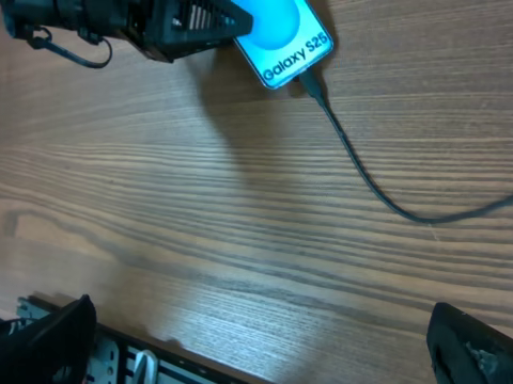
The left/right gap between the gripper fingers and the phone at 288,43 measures 21 mm right.
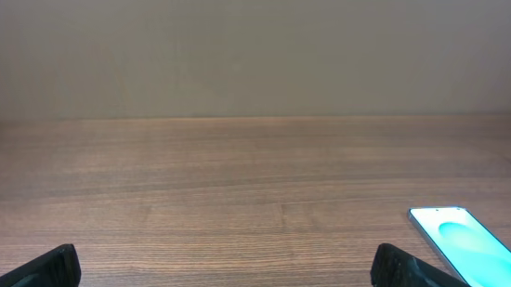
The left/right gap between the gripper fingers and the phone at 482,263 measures 251 mm right.
